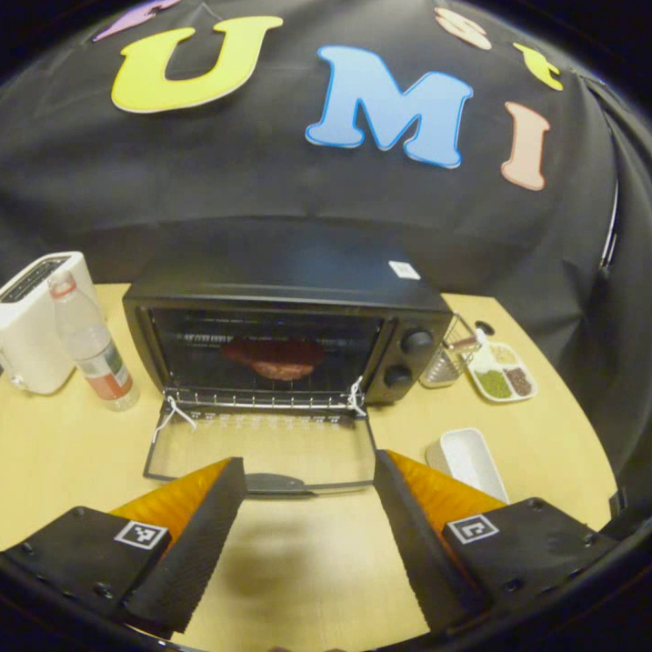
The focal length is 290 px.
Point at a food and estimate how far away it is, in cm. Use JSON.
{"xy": [283, 359], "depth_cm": 36.1}
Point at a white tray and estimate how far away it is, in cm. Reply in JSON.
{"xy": [456, 453], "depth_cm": 33.0}
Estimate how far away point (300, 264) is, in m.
0.34
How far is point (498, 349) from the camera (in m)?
0.51
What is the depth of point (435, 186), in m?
0.52
